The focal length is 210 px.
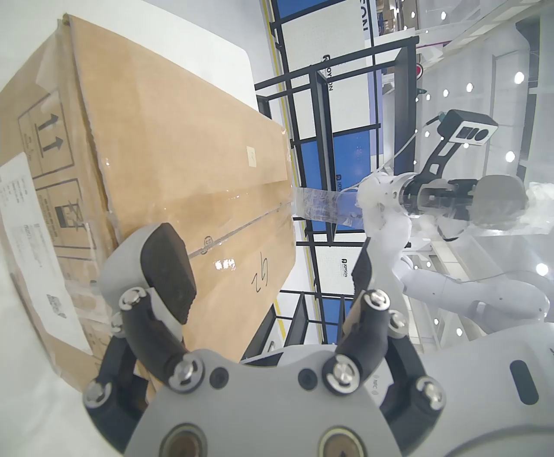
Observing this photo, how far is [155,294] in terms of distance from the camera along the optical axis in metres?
0.078

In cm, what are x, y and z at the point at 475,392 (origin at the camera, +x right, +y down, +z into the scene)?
(32.4, 24.7, 28.0)

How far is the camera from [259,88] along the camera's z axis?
870 mm

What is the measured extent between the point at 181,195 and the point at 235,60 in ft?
1.825

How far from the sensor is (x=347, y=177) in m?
2.933

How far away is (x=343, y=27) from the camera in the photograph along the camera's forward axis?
2.165m

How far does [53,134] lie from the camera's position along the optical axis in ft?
0.284

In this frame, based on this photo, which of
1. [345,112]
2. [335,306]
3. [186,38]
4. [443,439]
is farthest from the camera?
[335,306]

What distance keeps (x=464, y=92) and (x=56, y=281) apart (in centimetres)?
560.7

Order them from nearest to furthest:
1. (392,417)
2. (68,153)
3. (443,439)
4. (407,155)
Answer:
(392,417), (68,153), (443,439), (407,155)

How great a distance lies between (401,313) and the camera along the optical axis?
7.8 centimetres

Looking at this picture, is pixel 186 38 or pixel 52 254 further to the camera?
pixel 186 38

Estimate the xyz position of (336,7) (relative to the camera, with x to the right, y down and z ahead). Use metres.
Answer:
(0.785, -2.477, 2.092)

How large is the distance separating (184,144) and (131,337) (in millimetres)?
113

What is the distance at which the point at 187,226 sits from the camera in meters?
0.138

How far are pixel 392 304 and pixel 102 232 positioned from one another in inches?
5.05

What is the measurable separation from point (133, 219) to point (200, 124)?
8.6cm

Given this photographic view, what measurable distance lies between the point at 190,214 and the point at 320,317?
402.4 centimetres

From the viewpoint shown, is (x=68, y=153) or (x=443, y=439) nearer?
(x=68, y=153)

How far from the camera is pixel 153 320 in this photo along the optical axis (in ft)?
0.237

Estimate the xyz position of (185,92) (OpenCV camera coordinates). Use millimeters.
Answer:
(-52, -92, 132)

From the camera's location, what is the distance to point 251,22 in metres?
1.932
